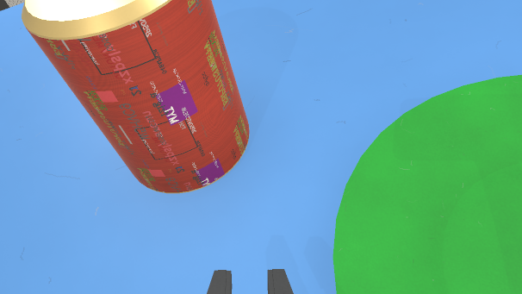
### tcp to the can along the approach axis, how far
0.041 meters

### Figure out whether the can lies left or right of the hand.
left

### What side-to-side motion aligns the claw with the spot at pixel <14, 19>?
left: 0.233 meters

